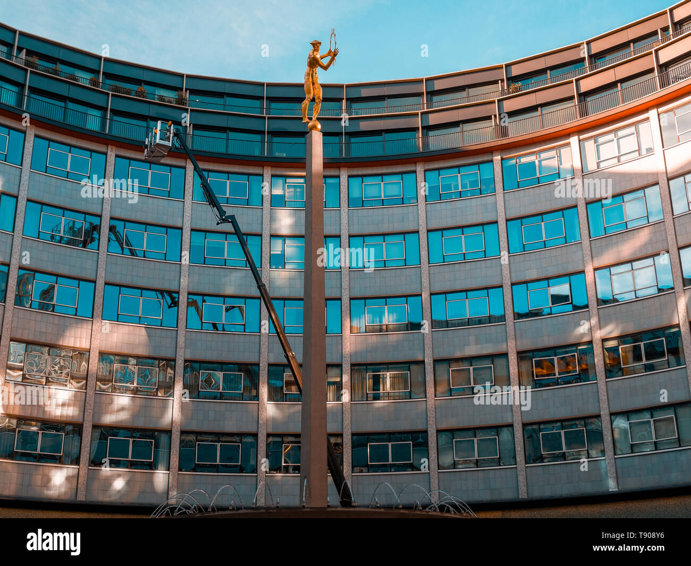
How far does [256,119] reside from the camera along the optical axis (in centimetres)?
4369

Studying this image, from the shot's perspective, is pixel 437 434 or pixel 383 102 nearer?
pixel 437 434

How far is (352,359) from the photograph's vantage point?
37406 mm

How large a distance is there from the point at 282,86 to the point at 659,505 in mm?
31307

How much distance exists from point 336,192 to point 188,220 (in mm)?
8140

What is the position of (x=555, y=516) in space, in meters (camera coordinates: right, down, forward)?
(9.06, 10.12, 32.09)

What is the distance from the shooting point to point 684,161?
3366 centimetres

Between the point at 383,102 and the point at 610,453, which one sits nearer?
the point at 610,453

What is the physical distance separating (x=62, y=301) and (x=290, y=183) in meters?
13.6

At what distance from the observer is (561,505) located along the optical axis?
32.3 meters

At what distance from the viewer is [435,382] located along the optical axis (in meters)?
36.7

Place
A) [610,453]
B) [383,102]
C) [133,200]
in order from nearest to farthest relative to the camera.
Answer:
[610,453] < [133,200] < [383,102]

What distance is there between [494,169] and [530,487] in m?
16.3

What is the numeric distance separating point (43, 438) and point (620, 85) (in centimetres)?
3377

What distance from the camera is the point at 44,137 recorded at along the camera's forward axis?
3706 cm

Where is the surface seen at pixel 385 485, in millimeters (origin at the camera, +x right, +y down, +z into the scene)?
(1897, 9560, 35094)

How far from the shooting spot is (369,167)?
4100cm

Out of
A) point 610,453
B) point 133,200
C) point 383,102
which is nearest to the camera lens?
point 610,453

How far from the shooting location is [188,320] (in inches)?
1480

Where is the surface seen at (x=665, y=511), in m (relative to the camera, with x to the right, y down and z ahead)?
(12.81, 9.15, 29.69)

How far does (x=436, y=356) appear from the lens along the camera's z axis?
3700 centimetres

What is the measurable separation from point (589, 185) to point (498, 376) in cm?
1046
